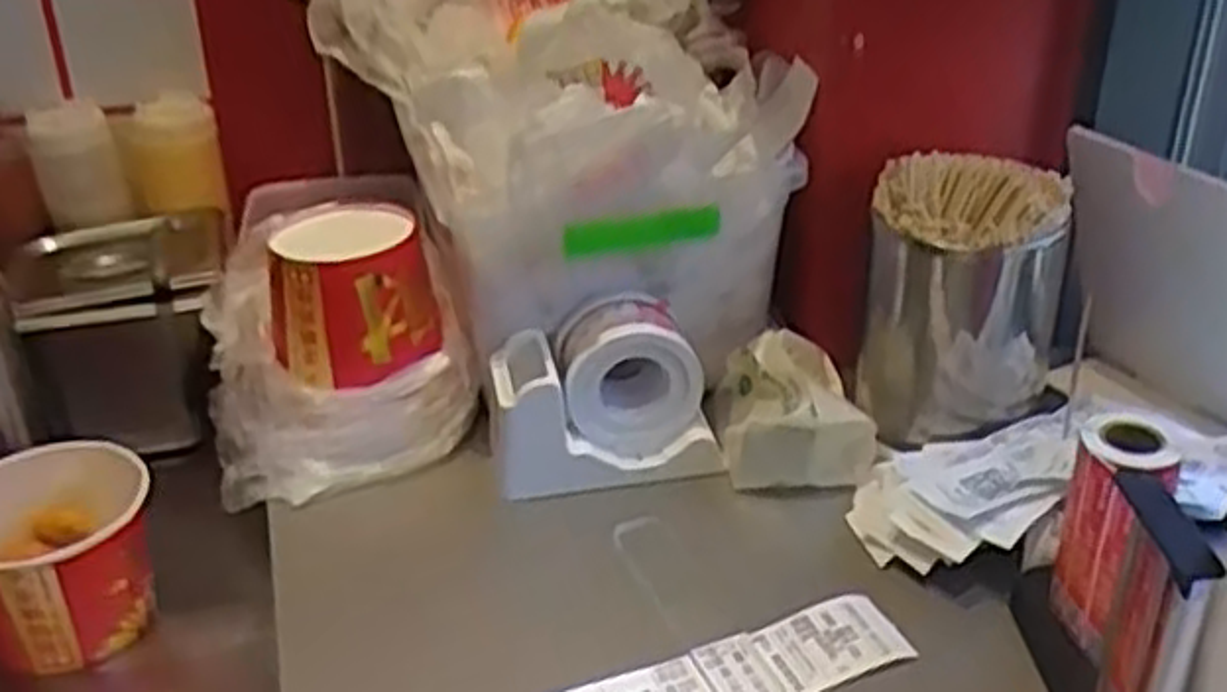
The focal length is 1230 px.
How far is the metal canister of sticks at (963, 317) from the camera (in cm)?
84.3
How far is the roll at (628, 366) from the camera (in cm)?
84.1
